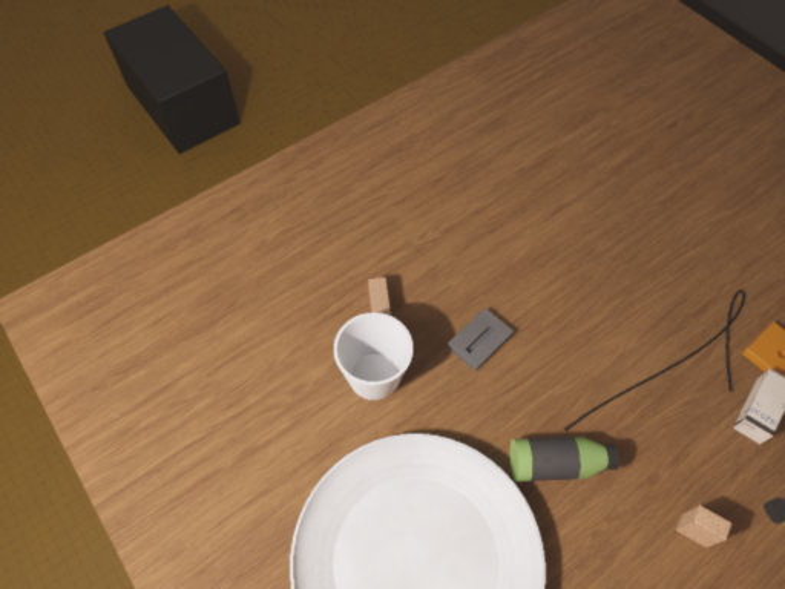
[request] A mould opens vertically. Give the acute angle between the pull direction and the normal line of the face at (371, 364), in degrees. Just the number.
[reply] 1
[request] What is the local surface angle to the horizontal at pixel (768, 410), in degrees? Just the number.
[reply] 0
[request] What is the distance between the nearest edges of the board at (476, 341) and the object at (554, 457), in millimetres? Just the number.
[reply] 101
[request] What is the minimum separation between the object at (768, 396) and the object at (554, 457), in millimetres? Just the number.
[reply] 161
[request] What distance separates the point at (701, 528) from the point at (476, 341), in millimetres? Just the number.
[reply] 326
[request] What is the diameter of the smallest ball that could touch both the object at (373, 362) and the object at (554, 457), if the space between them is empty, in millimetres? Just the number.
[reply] 146
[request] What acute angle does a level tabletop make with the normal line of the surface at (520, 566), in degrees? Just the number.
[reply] 60
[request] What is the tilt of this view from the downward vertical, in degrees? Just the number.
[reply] 30
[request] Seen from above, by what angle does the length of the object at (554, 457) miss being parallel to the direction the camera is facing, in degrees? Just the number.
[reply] 87
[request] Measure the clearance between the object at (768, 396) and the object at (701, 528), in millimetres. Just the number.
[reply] 130
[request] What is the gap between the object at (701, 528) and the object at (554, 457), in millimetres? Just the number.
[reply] 85
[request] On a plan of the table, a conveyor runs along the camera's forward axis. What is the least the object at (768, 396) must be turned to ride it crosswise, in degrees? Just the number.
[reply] 53
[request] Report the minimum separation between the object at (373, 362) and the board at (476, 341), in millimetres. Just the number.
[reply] 67
